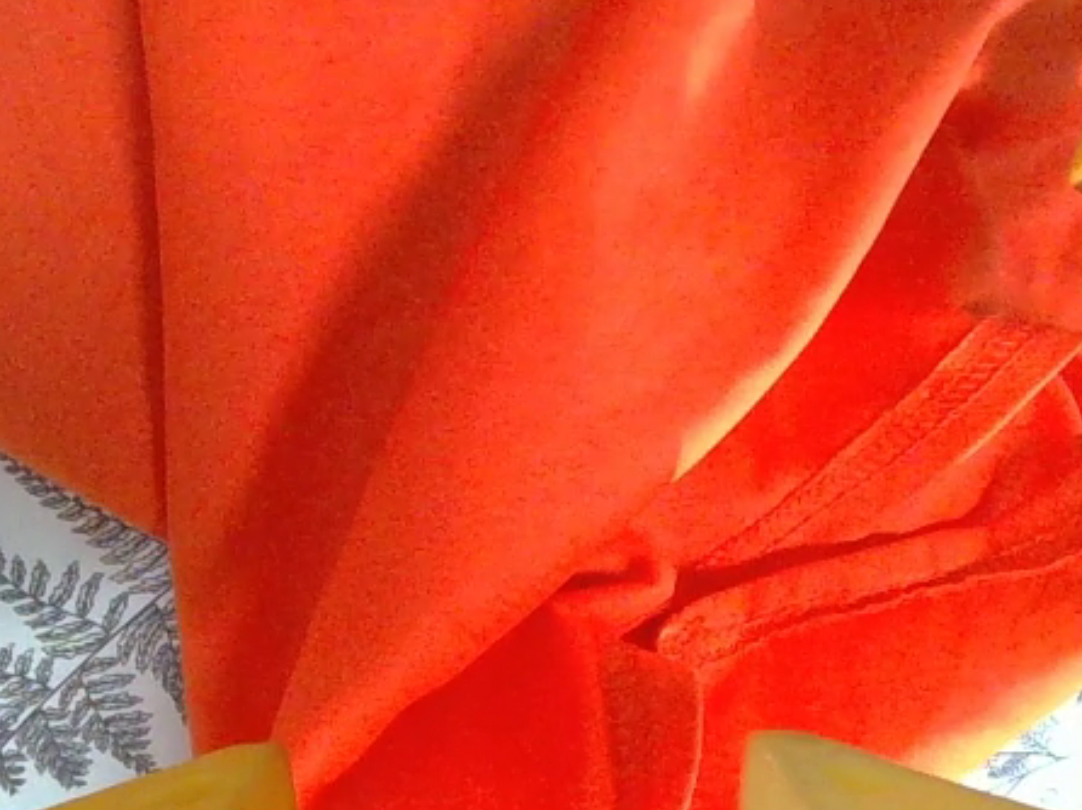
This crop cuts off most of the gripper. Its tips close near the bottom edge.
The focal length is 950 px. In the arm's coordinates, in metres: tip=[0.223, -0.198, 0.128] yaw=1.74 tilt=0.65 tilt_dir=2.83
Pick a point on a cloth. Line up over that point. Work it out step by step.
Cloth: pixel (549, 263)
Where the gripper would land: (378, 690)
Offset right in the image ≈ 0.033 m
Offset up in the image ≈ 0.079 m
Image right, in the arm's axes = (cos(yaw), sin(yaw)) = (cos(1.74), sin(1.74)) = (-0.168, 0.986)
Image up, in the arm's axes = (-sin(yaw), cos(yaw)) = (-0.986, -0.168)
Move = offset right * image right + offset up * image up = 0.033 * (-0.168, 0.986) + 0.079 * (-0.986, -0.168) = (-0.083, 0.019) m
Target = tip + move = (0.223, -0.198) + (-0.083, 0.019) = (0.140, -0.179) m
Distance to move = sqrt((-0.083)^2 + 0.019^2) = 0.085 m
Lined up before the move (within 0.02 m)? 0.085 >= 0.02, so no
